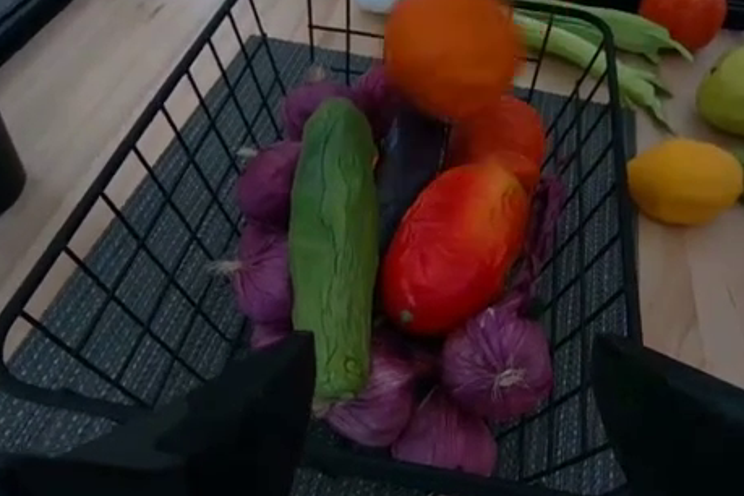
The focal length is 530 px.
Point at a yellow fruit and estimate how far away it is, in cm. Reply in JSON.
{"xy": [686, 175], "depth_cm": 35.5}
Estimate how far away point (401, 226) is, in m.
0.252
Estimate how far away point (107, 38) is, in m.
0.465
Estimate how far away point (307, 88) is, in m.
0.308
